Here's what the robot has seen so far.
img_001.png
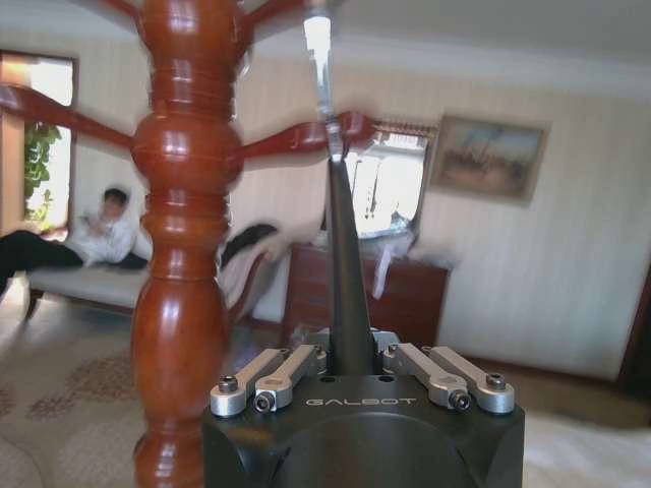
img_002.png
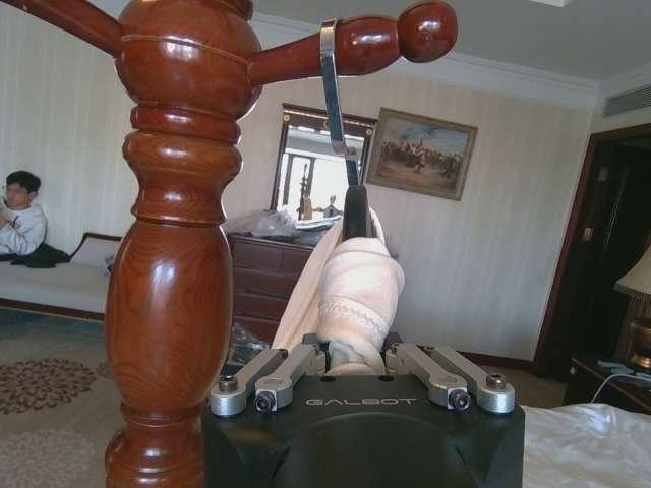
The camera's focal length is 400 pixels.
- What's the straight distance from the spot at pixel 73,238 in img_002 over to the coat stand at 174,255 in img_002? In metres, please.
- Looks like 3.58 m.
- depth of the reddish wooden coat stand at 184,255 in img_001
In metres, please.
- Close to 0.32 m.
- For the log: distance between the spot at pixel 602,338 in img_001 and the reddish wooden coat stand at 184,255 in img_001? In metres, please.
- 3.82 m
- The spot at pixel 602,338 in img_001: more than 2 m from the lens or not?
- Yes.
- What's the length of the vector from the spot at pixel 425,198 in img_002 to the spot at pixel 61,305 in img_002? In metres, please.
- Looks like 2.76 m.
